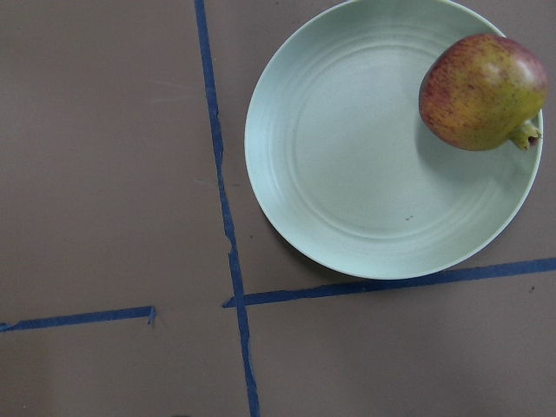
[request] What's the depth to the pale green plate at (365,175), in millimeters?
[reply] 346 mm
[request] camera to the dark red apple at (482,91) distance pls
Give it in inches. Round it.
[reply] 10 in
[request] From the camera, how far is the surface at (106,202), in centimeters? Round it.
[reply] 42 cm
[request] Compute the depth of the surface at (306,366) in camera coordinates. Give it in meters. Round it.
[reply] 0.36 m
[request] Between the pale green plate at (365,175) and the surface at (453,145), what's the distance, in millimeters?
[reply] 76 mm
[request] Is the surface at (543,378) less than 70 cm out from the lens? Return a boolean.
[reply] true
